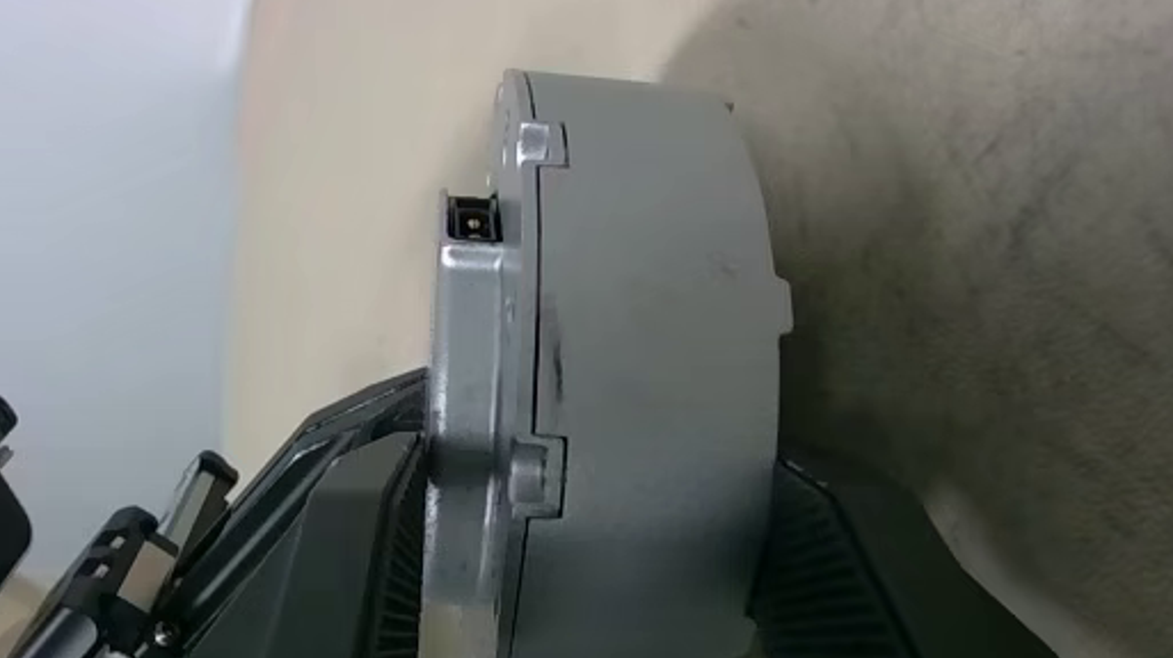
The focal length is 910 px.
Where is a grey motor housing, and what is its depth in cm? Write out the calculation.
Location: (613, 302)
Endpoints: (428, 406), (775, 428)
Span in pixels = √((775 − 428)² + (428 − 406)²) = 348 px
Physical span ≈ 3.4 cm
Depth = focal length × physical span / span in pixels = 910 × 3.4 / 348 = 8.9 cm
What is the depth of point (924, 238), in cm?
10.3
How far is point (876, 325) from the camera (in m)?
0.11
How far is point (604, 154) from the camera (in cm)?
9.4
